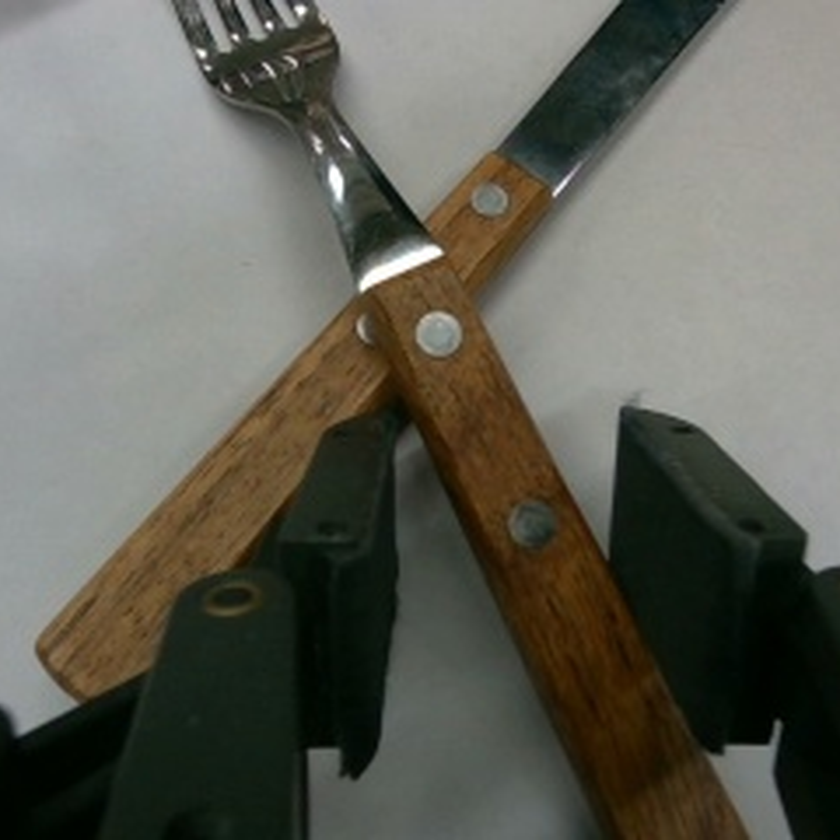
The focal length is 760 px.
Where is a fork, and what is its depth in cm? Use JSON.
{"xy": [267, 54], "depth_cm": 13.3}
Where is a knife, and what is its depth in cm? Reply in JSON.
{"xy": [201, 533], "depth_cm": 9.9}
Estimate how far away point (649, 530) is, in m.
0.08
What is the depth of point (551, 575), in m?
0.08
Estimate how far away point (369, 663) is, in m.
0.07
